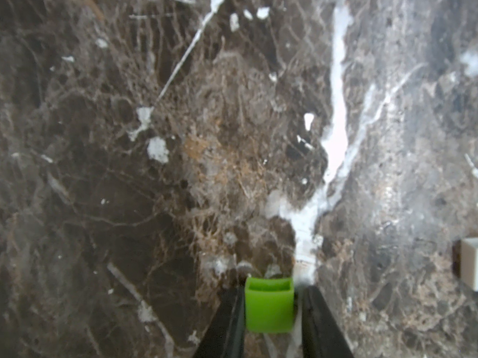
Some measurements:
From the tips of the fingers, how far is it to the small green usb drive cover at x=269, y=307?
0.2 inches

